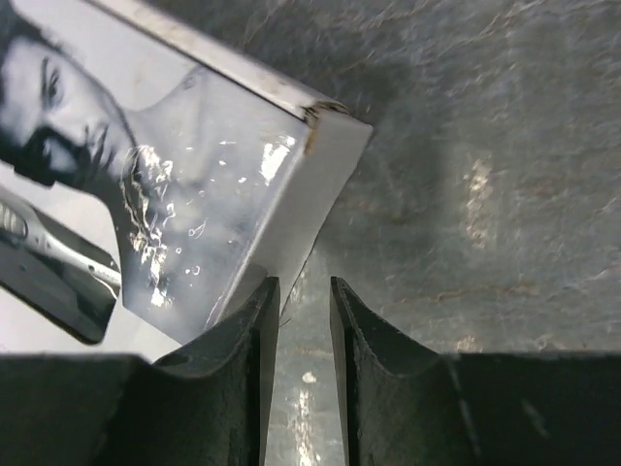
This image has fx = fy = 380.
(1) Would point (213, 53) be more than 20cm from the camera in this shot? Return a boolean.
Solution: False
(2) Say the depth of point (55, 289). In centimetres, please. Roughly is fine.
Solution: The depth is 14cm.
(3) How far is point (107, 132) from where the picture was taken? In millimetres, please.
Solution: About 120mm.
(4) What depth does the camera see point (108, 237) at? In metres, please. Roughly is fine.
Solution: Roughly 0.13m.
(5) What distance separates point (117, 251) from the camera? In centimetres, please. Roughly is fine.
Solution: Around 13cm.
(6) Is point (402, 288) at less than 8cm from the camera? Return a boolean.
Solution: False
